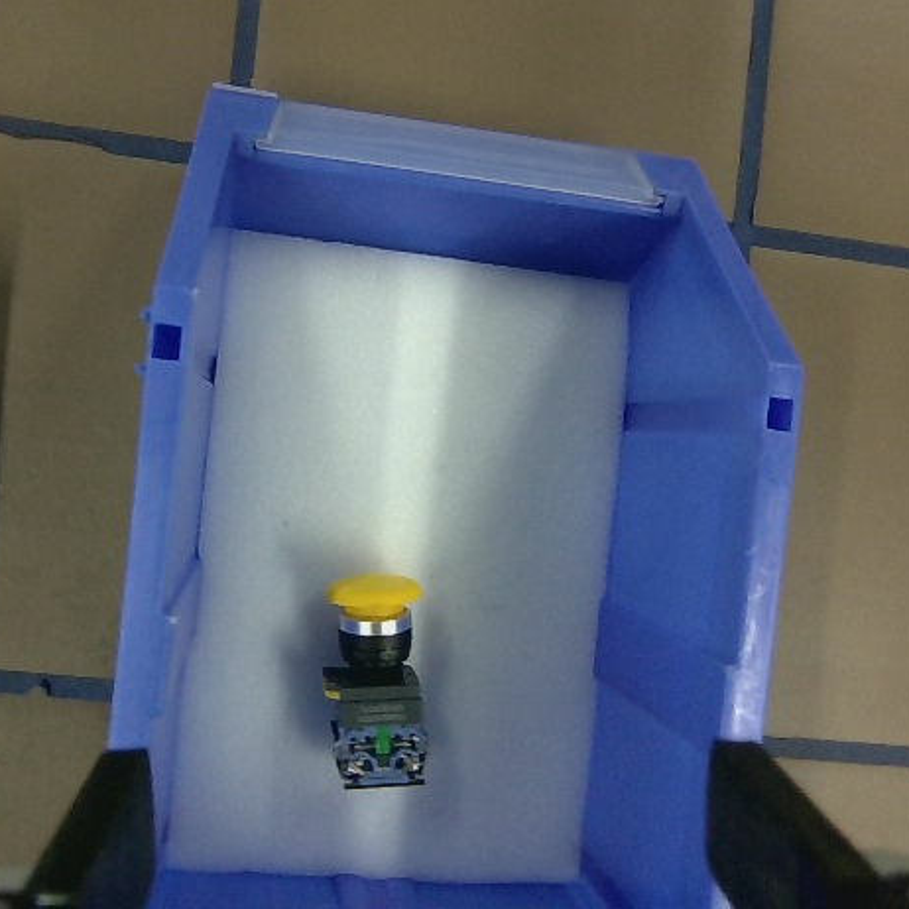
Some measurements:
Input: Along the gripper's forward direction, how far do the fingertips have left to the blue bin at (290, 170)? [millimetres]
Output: Close to 199 millimetres.
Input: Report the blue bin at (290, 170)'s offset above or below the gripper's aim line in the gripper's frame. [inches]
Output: Shift 5.4 inches up.
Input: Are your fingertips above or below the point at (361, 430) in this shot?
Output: In the shot, the fingertips are below the point at (361, 430).
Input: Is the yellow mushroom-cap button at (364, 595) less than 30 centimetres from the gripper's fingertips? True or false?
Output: True
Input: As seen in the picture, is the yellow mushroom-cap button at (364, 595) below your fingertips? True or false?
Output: False.
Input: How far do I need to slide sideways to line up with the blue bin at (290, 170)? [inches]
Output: Should be 1.5 inches left.
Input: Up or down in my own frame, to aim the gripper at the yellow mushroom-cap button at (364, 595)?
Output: It's down in the gripper's frame.
